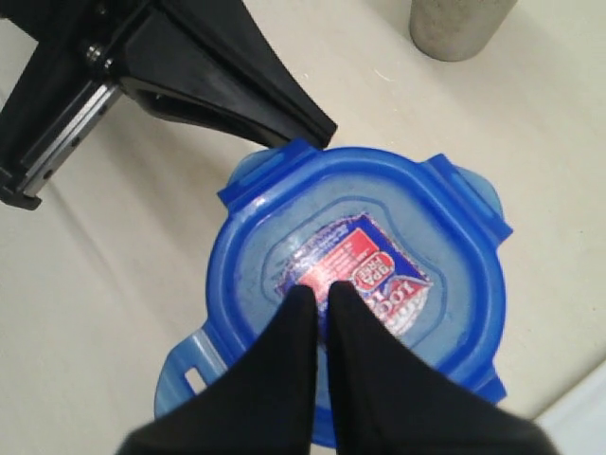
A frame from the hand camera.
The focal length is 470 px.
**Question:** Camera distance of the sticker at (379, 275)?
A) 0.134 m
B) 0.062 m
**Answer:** A

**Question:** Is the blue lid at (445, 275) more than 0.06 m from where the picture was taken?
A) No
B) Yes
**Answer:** B

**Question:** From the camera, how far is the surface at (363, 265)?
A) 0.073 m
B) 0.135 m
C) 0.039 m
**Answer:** B

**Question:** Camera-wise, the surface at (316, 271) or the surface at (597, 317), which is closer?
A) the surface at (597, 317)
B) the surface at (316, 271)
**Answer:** B

